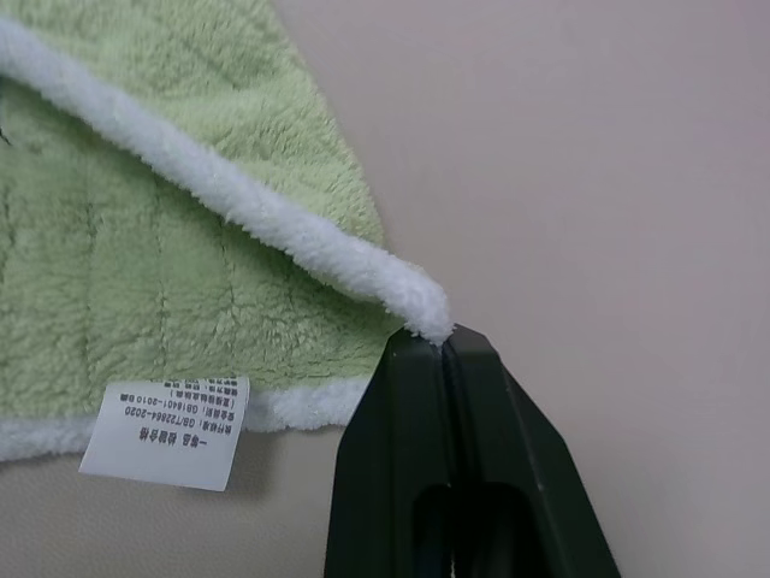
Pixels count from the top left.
(1) Give me the width of the small white care label at pixel (164, 432), please. Use millimeters. Leave out the unit.
Solution: 24
(2) How far away does the small white care label at pixel (164, 432) sit from the point where this was shot? Use millimeters. Leave out the unit.
Solution: 87
